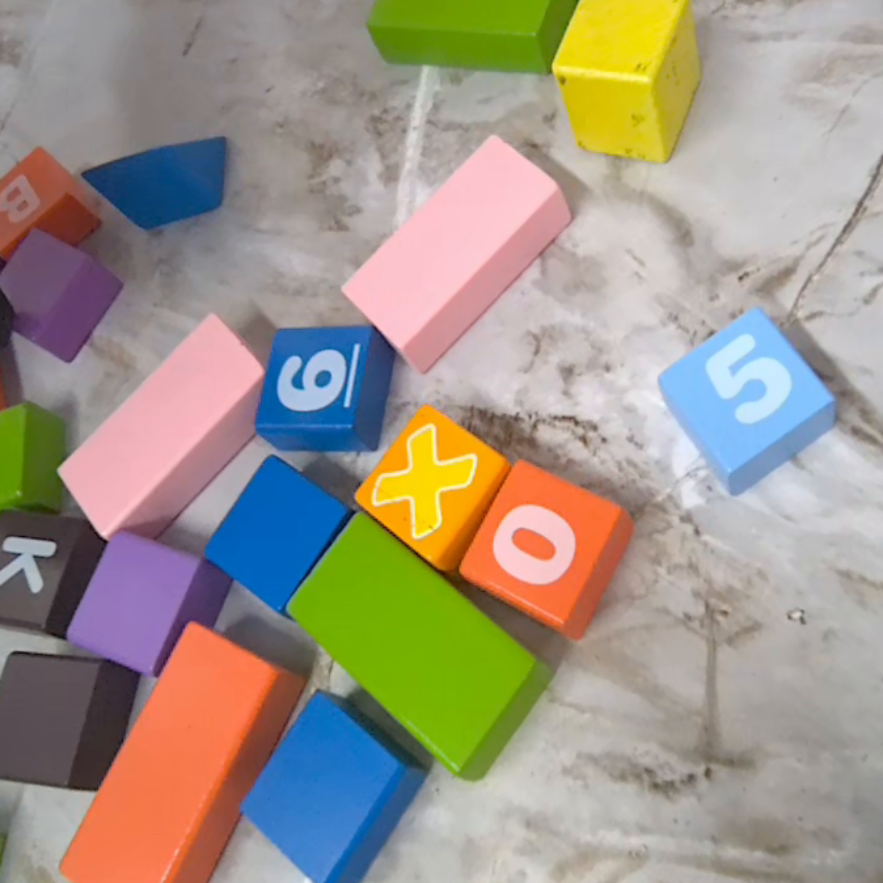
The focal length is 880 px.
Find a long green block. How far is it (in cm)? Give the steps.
Location: (394, 622)
Opposite edges: (320, 563), (513, 731)
Size in the image = sqrt((513 - 320)**2 + (731 - 563)**2) = 256 px
Physical size ~ 6.0 cm
Depth = focal length * physical size / size in the image = 880 * 6.0 / 256 = 20.6 cm
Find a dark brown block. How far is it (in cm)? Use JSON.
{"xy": [62, 704], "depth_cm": 21.8}
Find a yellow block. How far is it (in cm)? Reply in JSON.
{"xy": [630, 71], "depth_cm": 22.3}
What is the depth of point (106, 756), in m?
0.221
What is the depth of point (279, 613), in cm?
21.4
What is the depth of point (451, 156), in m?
0.268
